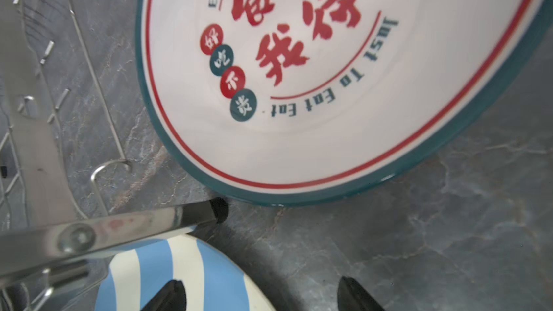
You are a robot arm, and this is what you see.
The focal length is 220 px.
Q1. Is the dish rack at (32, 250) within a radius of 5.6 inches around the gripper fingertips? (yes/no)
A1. Yes.

